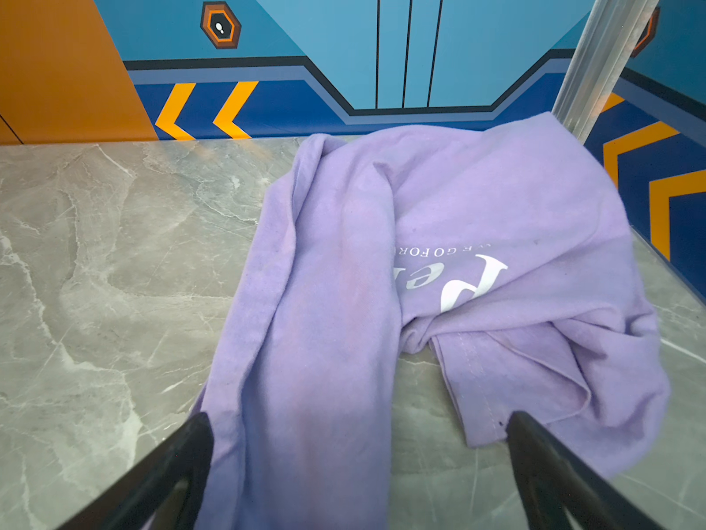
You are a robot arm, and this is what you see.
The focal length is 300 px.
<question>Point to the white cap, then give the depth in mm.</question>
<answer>The camera can't see the white cap from here.</answer>
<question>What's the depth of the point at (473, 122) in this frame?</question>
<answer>In camera coordinates, the point at (473, 122) has a depth of 428 millimetres.</answer>
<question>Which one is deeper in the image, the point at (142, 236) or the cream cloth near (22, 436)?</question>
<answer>I can't answer that: there isn't a cream cloth in the photo.</answer>
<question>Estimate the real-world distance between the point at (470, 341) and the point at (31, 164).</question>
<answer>Measured in 3D, the distance from the point at (470, 341) to the point at (31, 164) is 523 millimetres.</answer>
